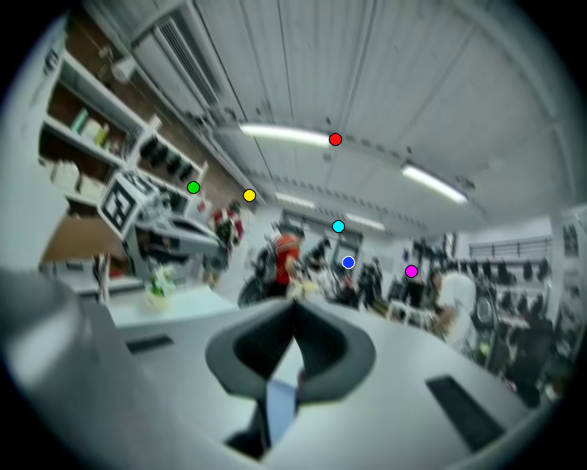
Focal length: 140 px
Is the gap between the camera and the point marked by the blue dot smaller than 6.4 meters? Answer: Yes.
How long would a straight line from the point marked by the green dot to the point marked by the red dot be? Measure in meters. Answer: 2.22 meters.
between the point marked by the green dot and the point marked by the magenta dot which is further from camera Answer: The point marked by the magenta dot.
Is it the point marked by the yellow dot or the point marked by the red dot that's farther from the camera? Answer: The point marked by the yellow dot.
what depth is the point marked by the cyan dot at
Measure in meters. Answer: 4.59 meters.
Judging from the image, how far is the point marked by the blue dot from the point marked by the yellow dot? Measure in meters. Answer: 4.23 meters.
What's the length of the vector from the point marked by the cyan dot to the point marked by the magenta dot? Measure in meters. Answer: 3.44 meters.
